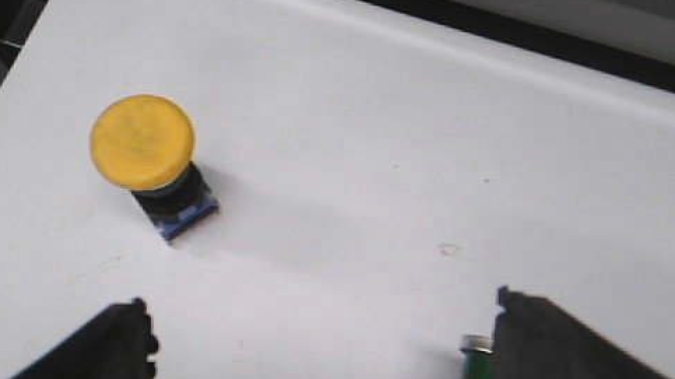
Operator: Judging by the image, how wide do you think the yellow button is?
Options: 0.038 metres | 0.018 metres | 0.081 metres
Robot: 0.038 metres
Operator: What's the z-distance of the yellow button from the camera?
Options: 0.255 metres | 0.441 metres
Robot: 0.255 metres
